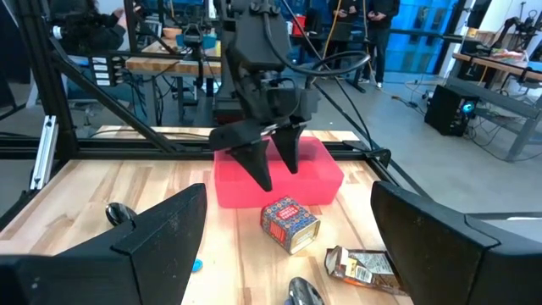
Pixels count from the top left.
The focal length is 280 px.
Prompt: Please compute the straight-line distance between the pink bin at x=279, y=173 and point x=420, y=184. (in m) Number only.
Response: 1.94

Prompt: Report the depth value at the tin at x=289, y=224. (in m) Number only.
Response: 0.44

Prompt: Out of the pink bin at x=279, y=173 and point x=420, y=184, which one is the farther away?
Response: point x=420, y=184

